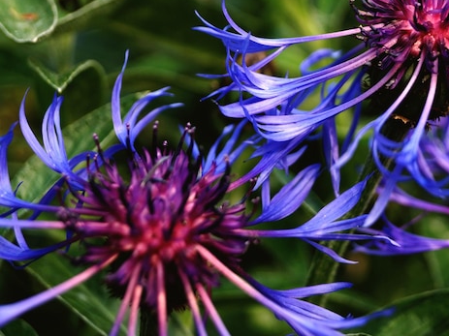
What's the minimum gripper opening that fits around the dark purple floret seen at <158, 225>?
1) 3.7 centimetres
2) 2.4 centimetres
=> 2
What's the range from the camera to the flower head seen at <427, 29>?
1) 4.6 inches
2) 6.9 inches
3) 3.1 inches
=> 2
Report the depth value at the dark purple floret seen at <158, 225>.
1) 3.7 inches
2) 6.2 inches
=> 2
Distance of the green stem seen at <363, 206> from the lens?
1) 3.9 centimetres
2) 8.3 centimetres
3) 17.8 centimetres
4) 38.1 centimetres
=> 3
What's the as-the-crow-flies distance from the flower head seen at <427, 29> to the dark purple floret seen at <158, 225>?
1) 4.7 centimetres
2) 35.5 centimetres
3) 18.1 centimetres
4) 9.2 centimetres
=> 1
